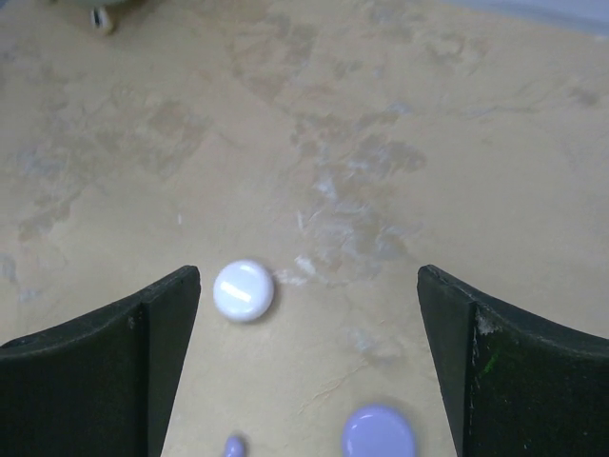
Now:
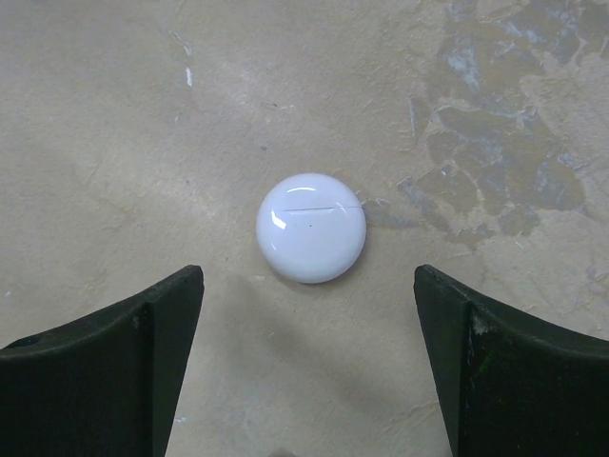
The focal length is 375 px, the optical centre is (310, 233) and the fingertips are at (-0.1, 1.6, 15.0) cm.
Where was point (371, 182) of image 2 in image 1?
[280, 260]
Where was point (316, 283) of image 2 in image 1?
[250, 321]
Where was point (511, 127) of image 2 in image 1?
[357, 217]
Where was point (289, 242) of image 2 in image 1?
[232, 300]
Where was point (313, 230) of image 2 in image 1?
[243, 291]
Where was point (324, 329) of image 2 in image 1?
[258, 350]
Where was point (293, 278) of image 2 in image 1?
[236, 320]
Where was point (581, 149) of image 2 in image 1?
[400, 222]
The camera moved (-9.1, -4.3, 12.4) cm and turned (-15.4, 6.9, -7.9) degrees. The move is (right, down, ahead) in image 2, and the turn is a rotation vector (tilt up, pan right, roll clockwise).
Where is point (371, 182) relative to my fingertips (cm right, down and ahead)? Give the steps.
Same point in image 1: (280, 260)
Lens distortion: small
Without the rotation = (280, 260) rotated by (15.4, -6.9, 7.9) degrees = (236, 150)
Shift in x = 236 - 371 = -135 px
Pixels from centre = 236 - 310 = -74 px
Depth = (focal length · move right - pixels from centre · move ahead) / shift = (375 · (-9.1) - (-74) · 12.4) / (-135) = (-3412.5 - (-917.6)) / (-135) = -2494.9 / (-135) = 18.5 cm
Right of the camera = (x - centre x) · depth / focal length = (371 - 310) · 18.5 / 375 = 3.0 cm
Down from the camera = (y - centre y) · depth / focal length = (182 - 233) · 18.5 / 375 = -2.5 cm
From the fingertips = (right, down, depth) - fingertips = (3.0, -2.5, 18.5) - (-0.1, 1.6, 15.0) = (3.1, -4.1, 3.5) cm
Between the fingers? no
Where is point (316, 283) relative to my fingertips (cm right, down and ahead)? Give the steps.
Same point in image 1: (250, 321)
Lens distortion: small
Without the rotation = (250, 321) rotated by (15.4, -6.9, 7.9) degrees = (200, 208)
Shift in x = 200 - 316 = -116 px
Pixels from centre = 200 - 310 = -110 px
Depth = (focal length · move right - pixels from centre · move ahead) / shift = (375 · (-9.1) - (-110) · 12.4) / (-116) = (-3412.5 - (-1364)) / (-116) = -2048.5 / (-116) = 17.7 cm
Right of the camera = (x - centre x) · depth / focal length = (316 - 310) · 17.7 / 375 = 0.3 cm
Down from the camera = (y - centre y) · depth / focal length = (283 - 233) · 17.7 / 375 = 2.4 cm
From the fingertips = (right, down, depth) - fingertips = (0.3, 2.4, 17.7) - (-0.1, 1.6, 15.0) = (0.4, 0.8, 2.7) cm
Between the fingers? no
